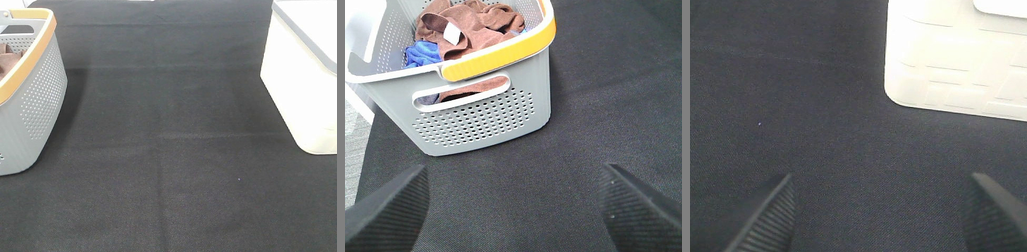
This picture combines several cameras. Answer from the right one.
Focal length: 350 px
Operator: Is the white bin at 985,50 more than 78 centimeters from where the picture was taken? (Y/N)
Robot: N
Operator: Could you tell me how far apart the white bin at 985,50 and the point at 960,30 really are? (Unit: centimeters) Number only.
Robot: 3.7
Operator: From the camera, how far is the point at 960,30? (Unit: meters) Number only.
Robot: 0.314
